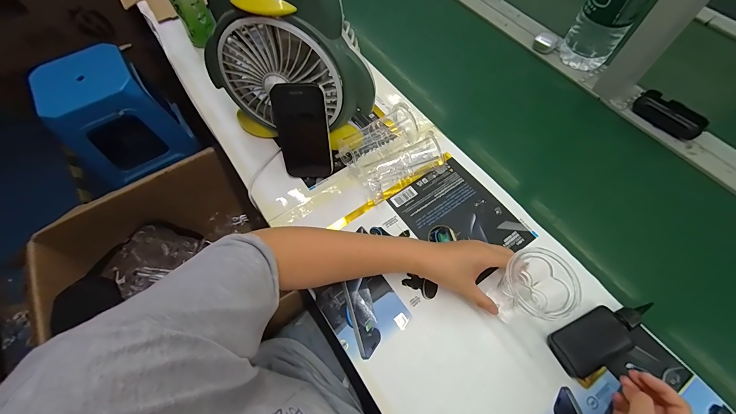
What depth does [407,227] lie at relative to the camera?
49.0cm

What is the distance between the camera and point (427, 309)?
16.99 inches

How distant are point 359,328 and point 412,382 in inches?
3.58

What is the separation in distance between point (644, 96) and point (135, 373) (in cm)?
81.8

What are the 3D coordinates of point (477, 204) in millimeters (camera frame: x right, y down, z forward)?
(172, -4, 503)

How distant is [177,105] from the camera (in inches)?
56.91

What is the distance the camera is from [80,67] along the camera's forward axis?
1.086 m

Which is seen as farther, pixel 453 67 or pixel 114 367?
pixel 453 67

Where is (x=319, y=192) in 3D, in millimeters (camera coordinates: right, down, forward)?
(-79, -24, 525)

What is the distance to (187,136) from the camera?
1347 mm

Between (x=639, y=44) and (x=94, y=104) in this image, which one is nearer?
(x=639, y=44)

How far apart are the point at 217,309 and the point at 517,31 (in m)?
0.796

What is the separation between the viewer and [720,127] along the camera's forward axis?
0.810 metres

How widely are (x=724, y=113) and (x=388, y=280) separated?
984mm

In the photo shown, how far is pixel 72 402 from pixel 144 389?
0.033m

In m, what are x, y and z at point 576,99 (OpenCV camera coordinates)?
(0.506, -0.261, 0.774)

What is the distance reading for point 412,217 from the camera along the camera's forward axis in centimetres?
49.8

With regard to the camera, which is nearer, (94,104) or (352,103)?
(352,103)

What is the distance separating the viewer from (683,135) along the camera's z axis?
563mm

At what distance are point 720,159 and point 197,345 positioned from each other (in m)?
0.803

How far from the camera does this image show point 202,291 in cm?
27.1

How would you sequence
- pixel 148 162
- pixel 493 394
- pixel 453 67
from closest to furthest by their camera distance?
pixel 493 394
pixel 453 67
pixel 148 162

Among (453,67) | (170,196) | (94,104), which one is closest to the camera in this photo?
(170,196)
